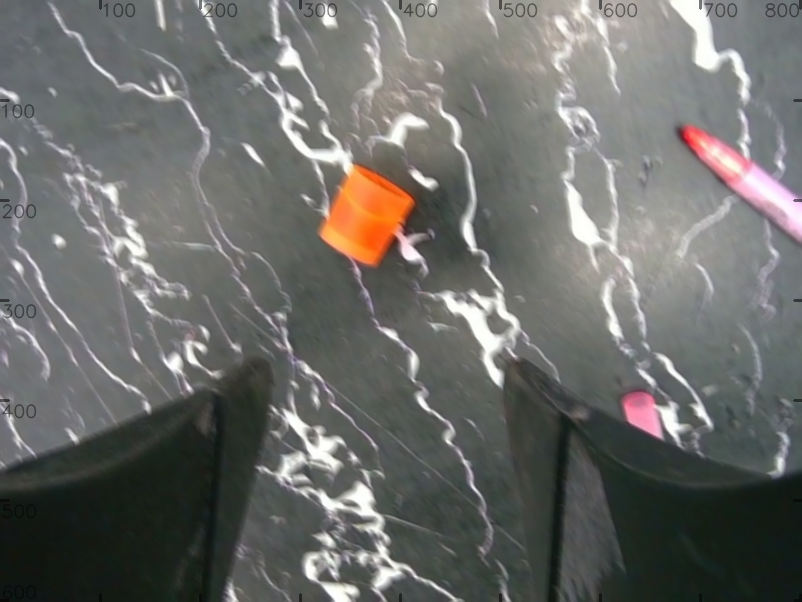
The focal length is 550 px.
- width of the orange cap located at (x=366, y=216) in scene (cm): 3
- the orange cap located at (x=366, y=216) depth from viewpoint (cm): 21
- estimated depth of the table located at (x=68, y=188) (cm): 23
